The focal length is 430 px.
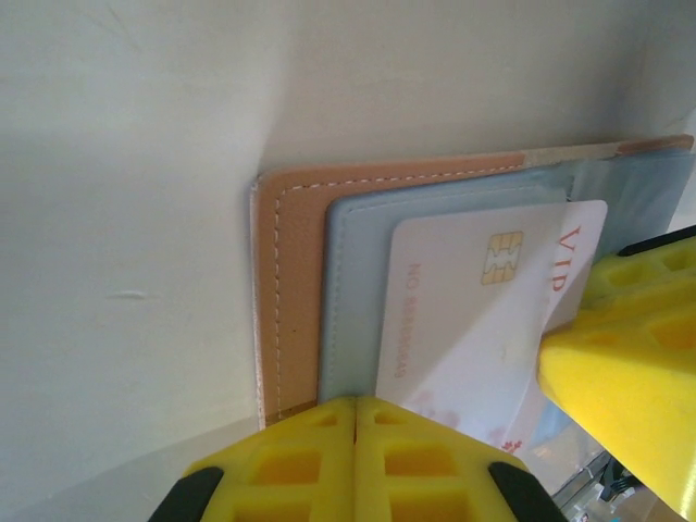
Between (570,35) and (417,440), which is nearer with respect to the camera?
(417,440)

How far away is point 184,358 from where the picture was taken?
6.8 centimetres

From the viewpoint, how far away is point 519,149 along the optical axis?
10.0 centimetres

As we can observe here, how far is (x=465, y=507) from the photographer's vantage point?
5.8 cm

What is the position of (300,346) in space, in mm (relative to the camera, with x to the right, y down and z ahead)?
(-9, 16, 78)

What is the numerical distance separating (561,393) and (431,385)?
3.8 centimetres

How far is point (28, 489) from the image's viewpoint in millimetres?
61

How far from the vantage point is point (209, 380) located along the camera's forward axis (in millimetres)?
72

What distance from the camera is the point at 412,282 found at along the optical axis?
83 mm

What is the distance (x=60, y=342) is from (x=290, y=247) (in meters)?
0.034

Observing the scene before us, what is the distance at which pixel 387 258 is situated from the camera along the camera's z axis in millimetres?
78

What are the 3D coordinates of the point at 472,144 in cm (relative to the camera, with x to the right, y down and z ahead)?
(2.6, -2.4, 9.0)

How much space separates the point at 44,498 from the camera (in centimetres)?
6.3

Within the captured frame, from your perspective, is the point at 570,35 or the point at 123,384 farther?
the point at 570,35

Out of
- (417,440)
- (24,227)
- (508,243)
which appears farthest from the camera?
(508,243)

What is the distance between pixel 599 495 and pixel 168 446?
39.2 cm

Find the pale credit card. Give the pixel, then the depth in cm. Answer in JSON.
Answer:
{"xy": [457, 305], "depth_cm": 9.2}

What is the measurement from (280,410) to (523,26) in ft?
0.297
